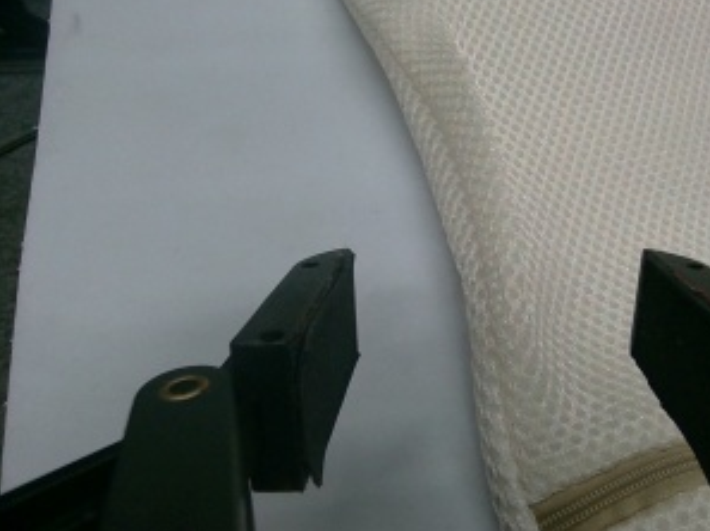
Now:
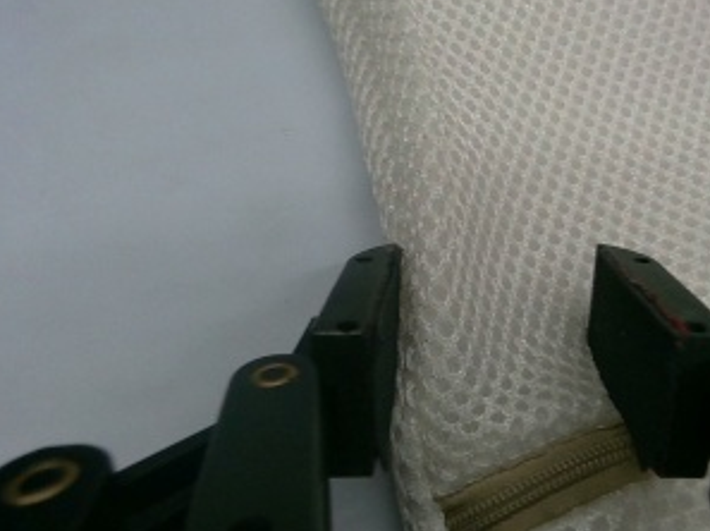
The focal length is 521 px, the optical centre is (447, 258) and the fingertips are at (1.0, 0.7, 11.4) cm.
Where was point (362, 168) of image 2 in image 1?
[441, 241]
